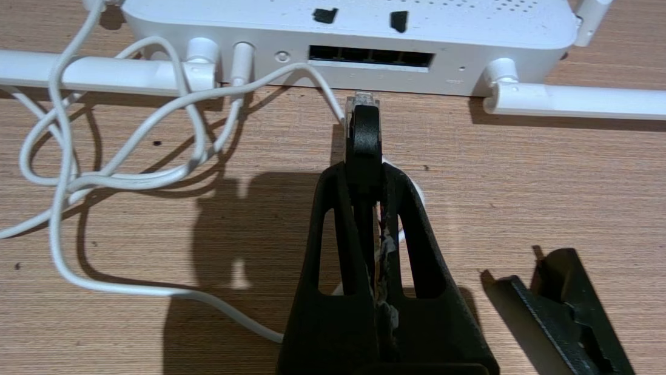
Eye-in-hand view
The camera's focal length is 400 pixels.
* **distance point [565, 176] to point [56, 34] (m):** 0.25
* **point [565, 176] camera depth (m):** 0.18
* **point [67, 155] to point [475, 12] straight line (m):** 0.17
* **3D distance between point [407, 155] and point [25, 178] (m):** 0.15
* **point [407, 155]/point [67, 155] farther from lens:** point [407, 155]
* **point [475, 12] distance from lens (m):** 0.17
